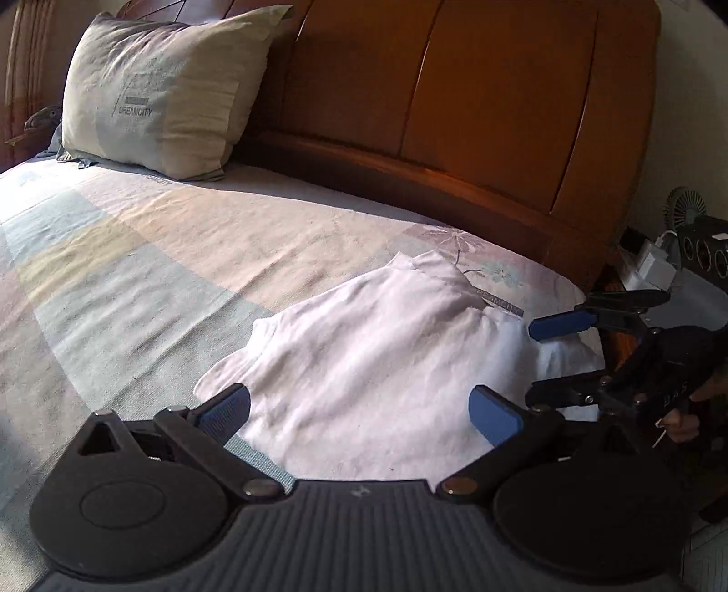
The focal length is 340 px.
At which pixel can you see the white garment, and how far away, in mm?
[387,364], 239 mm

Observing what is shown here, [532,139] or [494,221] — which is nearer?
[532,139]

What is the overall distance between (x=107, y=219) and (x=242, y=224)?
0.720ft

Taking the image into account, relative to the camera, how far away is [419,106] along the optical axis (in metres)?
0.467

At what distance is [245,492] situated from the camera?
6.1 centimetres

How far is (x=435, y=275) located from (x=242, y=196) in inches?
13.14

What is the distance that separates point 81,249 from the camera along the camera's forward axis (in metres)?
0.319

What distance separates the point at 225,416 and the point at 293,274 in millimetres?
241

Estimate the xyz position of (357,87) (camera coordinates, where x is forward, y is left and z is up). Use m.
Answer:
(0.493, 0.008, 0.376)

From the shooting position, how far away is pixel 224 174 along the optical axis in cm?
55.5

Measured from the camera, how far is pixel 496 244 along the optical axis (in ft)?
1.586

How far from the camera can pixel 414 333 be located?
258 mm

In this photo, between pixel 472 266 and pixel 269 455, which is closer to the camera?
pixel 269 455

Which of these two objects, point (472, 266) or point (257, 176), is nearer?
point (472, 266)

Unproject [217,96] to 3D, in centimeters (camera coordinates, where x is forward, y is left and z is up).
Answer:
(45.6, 24.5, 35.6)

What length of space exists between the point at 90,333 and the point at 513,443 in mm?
323

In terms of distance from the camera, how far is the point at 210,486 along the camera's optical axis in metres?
0.059

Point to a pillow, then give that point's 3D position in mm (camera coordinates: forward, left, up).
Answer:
[159, 91], at (428, 356, 379)

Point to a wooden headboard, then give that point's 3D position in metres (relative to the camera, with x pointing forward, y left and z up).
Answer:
(478, 114), at (0.431, -0.176, 0.290)

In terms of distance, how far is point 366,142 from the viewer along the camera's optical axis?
1.742ft
